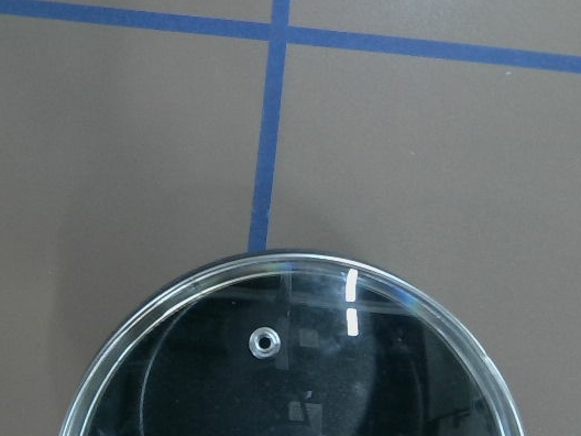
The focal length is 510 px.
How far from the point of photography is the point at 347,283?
241 millimetres

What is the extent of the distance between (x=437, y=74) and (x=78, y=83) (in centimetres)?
20.3

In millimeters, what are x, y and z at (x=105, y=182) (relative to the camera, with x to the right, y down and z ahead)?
(-102, -20, 278)

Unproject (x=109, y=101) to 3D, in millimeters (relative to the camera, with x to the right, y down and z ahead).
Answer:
(-101, -65, 281)

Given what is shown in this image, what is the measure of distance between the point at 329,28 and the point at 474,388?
205 mm

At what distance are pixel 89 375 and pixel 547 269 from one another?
0.811 ft

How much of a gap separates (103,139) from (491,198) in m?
0.220

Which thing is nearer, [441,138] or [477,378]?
[477,378]

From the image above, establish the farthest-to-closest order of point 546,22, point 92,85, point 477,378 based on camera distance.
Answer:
point 546,22
point 92,85
point 477,378

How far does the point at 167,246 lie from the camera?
27.9 centimetres

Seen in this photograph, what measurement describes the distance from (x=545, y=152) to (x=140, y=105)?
0.231 meters

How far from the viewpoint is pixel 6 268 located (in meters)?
0.271

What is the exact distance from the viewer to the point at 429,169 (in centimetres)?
29.3

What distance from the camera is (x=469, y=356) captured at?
233 mm

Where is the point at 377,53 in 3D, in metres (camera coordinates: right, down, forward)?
(0.050, -0.094, 0.295)

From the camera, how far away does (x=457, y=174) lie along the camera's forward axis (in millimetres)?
294

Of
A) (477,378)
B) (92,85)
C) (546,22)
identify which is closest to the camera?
(477,378)

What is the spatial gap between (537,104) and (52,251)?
0.286 metres

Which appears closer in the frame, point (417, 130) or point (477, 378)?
point (477, 378)

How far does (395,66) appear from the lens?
0.295 metres

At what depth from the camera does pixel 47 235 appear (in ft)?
0.898

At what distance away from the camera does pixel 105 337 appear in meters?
0.273
